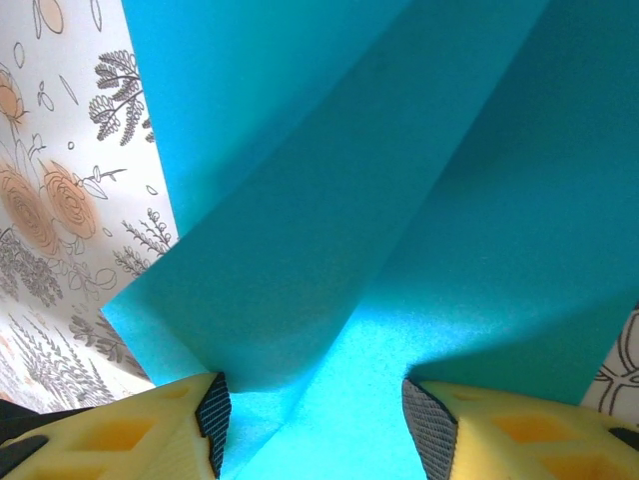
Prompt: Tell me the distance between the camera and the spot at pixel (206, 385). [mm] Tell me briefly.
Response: It's about 81 mm away.

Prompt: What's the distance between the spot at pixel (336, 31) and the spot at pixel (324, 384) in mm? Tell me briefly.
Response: roughly 80 mm

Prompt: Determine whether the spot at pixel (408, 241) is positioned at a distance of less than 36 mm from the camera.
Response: no

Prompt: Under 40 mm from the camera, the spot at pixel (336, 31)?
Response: no

